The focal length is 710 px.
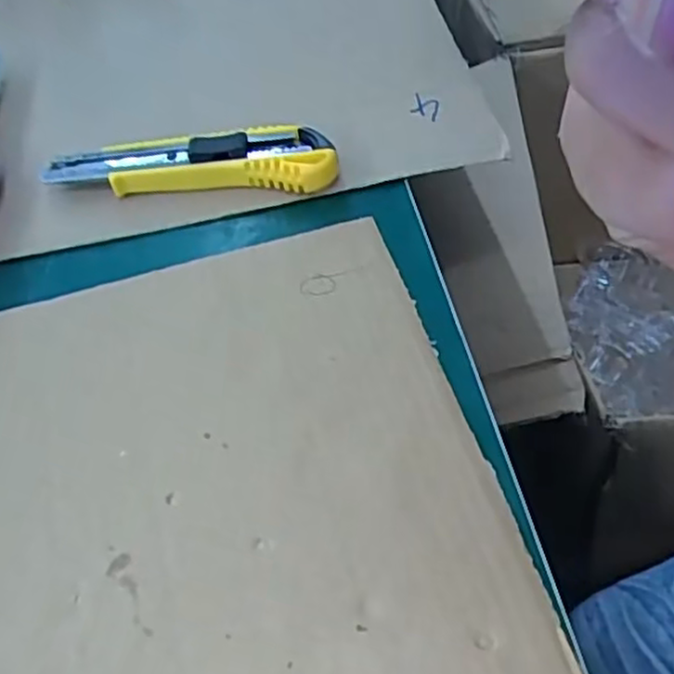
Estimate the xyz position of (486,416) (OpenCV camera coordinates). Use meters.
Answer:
(0.060, 0.032, 0.283)

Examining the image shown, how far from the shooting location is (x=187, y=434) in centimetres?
28.7

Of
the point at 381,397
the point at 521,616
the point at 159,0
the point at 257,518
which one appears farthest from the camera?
the point at 159,0

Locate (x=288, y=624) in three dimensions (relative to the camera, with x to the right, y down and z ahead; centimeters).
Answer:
(-1.7, 9.8, 24.4)

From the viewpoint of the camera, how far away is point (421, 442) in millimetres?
278

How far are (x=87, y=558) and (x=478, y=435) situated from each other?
0.154 meters

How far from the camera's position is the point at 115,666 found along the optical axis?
24.1 cm

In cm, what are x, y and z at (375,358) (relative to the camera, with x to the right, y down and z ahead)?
(1.6, 0.9, 30.4)

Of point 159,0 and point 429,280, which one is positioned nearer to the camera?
point 429,280

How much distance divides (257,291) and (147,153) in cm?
10.4

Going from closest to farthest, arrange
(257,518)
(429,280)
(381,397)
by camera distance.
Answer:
(257,518) → (381,397) → (429,280)

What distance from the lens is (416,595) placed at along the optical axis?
24.6 centimetres

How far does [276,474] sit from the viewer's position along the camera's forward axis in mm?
274

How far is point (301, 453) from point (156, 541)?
0.063 meters

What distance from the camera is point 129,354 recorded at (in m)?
0.307

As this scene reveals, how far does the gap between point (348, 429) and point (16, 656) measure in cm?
14.2

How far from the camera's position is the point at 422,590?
0.247m

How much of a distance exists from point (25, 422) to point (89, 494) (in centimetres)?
4.4

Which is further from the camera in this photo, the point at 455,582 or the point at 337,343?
the point at 337,343

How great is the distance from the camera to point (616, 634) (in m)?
0.366

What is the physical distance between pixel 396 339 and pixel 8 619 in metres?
0.182

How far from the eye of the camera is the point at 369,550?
0.834 feet

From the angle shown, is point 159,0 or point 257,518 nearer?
point 257,518
